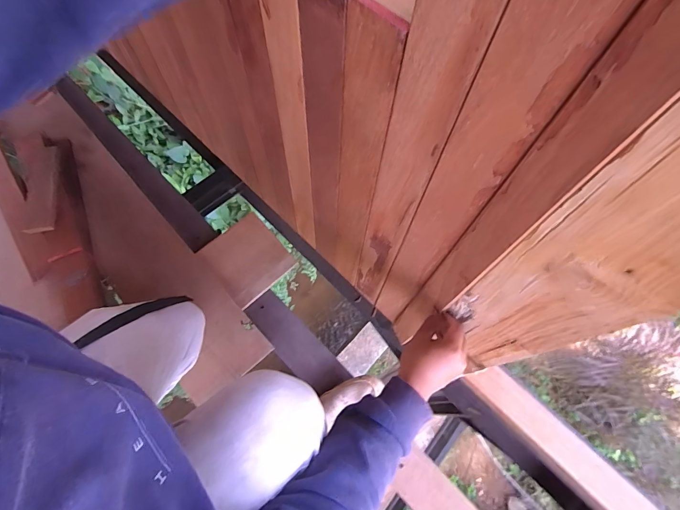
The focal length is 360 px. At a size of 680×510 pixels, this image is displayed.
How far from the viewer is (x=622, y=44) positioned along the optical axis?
18.8 cm

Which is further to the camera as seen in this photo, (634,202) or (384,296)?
(384,296)

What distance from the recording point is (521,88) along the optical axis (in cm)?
24.9

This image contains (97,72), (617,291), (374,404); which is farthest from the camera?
(97,72)

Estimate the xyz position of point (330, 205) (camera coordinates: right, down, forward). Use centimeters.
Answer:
(-1.6, -8.7, 63.1)

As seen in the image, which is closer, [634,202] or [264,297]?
[634,202]

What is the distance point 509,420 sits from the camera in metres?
0.73

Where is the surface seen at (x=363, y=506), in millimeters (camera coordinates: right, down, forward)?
(26, 274, 390)

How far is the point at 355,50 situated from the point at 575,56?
19.0 centimetres

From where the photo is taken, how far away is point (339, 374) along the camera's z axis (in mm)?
786

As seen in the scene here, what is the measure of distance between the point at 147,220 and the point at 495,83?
97.9cm

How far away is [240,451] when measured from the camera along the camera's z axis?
0.36 m

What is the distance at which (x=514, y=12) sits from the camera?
22.2 cm

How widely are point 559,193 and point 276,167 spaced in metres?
0.58

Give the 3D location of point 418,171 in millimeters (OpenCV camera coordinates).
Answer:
(86, -91, 390)

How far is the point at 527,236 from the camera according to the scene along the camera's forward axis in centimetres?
31.4

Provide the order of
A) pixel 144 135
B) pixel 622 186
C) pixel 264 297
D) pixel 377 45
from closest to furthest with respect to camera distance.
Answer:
pixel 622 186
pixel 377 45
pixel 264 297
pixel 144 135

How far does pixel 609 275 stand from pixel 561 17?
19.0cm

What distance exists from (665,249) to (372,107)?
0.893ft

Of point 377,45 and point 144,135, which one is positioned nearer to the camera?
point 377,45

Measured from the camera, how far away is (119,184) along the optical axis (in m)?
1.05

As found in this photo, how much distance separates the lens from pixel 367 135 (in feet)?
1.35

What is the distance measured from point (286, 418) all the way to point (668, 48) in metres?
0.41
